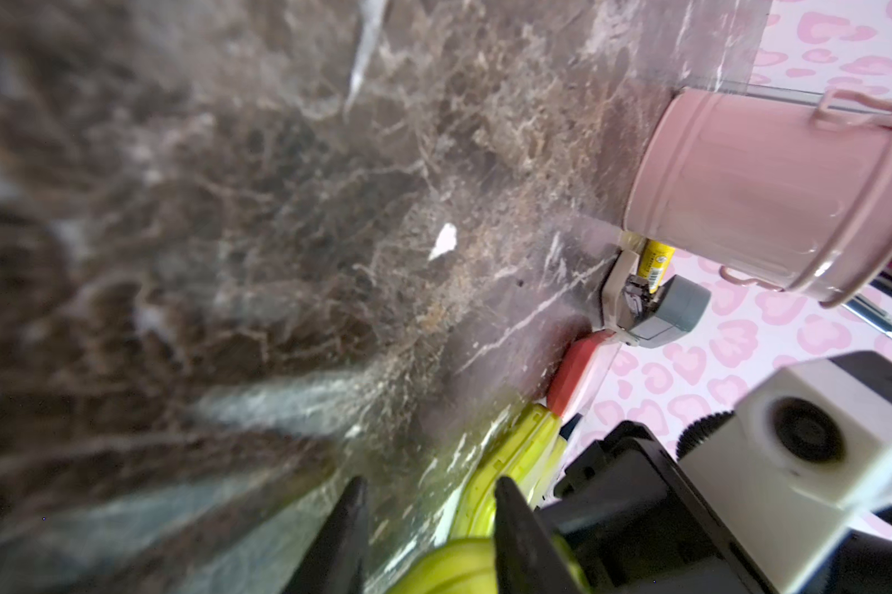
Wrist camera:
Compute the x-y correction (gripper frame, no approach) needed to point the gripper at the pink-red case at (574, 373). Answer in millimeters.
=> In gripper coordinates, pointing the fingers straight at the pink-red case at (574, 373) calls for a shift of 105 millimeters to the right and 90 millimeters down.
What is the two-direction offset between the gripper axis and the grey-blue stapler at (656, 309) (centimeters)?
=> It's 17.0 centimeters to the right and 5.6 centimeters down in the gripper's frame.
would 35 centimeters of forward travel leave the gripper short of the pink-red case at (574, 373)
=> no
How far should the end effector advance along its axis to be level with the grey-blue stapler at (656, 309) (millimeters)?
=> Roughly 182 millimeters.
